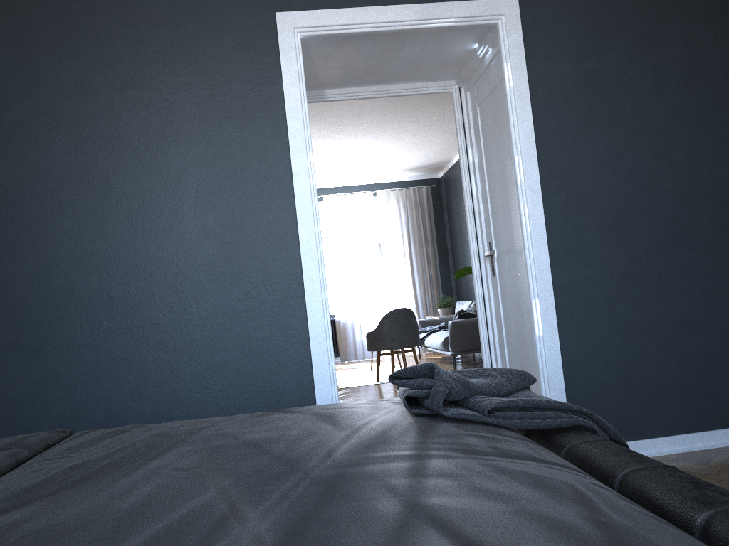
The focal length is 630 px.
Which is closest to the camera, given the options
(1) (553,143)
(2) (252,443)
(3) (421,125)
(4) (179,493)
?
(4) (179,493)

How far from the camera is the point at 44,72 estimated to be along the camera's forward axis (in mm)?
2868

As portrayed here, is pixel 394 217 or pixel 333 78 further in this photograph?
pixel 394 217

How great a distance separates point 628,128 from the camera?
10.2 ft

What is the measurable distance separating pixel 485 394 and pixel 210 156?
1975 millimetres

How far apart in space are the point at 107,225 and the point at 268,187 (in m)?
0.75

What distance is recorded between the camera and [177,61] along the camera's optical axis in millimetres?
2929

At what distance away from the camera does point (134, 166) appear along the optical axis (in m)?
2.89

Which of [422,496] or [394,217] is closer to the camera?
[422,496]

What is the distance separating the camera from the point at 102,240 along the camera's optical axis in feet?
9.37

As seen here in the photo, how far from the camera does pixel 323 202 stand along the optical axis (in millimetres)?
10757

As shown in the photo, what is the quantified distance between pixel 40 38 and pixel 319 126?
4.60 metres

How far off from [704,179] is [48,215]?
10.3 ft

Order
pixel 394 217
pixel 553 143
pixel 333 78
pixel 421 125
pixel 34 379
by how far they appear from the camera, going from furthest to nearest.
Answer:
pixel 394 217 → pixel 421 125 → pixel 333 78 → pixel 553 143 → pixel 34 379

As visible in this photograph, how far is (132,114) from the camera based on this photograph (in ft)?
9.51

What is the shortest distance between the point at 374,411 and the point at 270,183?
174 cm

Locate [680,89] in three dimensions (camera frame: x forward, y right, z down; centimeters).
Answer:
(315, 158, -97)

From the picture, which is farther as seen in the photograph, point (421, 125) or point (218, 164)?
point (421, 125)

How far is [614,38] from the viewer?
3135mm

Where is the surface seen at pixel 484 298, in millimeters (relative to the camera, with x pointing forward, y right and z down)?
(3944, 750, 95)

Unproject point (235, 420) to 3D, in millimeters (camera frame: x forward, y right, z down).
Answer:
(1587, -325, 346)

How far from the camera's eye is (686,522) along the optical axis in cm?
80

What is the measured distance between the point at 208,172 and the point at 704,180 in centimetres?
242
